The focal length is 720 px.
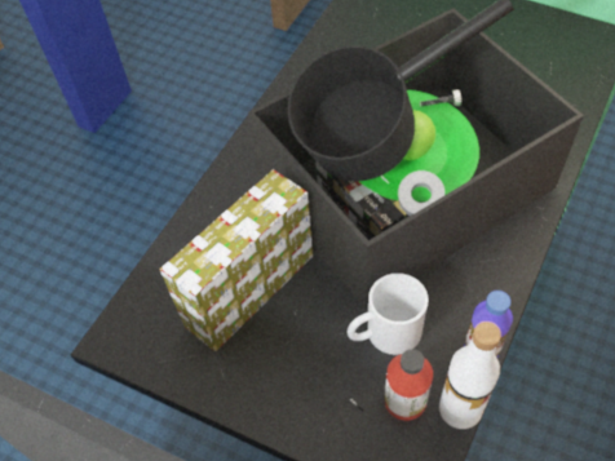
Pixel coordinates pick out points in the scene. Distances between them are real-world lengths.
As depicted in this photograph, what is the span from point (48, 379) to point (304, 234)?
1.04 meters

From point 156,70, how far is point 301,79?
1.50m

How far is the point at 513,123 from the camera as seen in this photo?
1205 millimetres

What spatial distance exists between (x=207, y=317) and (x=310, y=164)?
384 mm

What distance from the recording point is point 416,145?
3.544ft

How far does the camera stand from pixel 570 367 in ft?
5.72

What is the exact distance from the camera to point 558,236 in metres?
1.97

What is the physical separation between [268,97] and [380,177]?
1.139ft

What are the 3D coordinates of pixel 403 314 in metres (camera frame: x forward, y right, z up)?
(1.069, 0.146, -0.127)

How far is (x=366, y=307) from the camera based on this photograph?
42.52 inches

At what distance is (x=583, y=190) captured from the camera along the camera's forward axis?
6.762ft

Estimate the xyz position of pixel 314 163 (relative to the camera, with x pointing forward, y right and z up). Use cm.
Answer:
(125.1, 1.4, 11.5)

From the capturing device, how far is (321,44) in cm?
142.9

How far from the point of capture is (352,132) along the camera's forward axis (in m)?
1.10

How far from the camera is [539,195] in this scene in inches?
46.38

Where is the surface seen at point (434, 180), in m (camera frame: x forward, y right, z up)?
(1.055, 0.188, 0.074)
